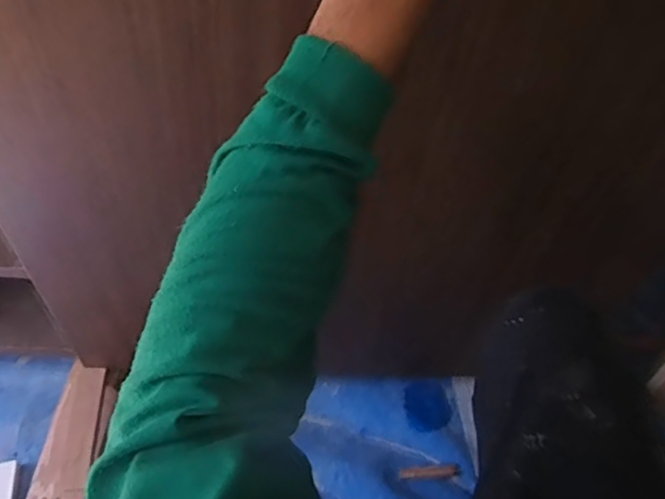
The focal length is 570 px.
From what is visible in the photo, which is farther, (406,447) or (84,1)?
(406,447)

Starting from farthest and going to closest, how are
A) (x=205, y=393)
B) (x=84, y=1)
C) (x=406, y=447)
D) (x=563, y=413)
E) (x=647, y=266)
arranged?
(x=647, y=266) → (x=406, y=447) → (x=563, y=413) → (x=84, y=1) → (x=205, y=393)

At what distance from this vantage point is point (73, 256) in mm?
700

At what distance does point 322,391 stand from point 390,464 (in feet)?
0.529

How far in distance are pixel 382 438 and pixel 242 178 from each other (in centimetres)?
76.8

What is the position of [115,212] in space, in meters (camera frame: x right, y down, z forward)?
(-0.238, -0.041, 0.639)

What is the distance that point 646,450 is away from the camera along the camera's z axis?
51.9 cm

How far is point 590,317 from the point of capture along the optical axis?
64.1cm

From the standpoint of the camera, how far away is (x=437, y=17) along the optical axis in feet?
1.517

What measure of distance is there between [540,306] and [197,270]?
418mm

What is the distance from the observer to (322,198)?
0.295 meters

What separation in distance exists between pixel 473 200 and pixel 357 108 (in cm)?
39.9

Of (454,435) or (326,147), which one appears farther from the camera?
(454,435)

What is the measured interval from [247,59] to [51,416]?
76.6 cm

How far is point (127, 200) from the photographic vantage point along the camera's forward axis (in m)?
0.627

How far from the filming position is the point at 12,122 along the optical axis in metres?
0.532

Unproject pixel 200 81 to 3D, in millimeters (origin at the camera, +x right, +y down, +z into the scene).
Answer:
(-114, -145, 497)

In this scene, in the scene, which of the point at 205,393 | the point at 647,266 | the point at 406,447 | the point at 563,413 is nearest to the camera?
the point at 205,393

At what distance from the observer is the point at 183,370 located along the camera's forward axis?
271 mm

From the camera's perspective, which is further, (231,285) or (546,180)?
(546,180)

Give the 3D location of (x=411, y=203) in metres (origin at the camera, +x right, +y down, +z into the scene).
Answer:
(0.093, -0.054, 0.667)

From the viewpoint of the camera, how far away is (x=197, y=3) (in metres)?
0.442

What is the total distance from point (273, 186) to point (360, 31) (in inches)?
3.57
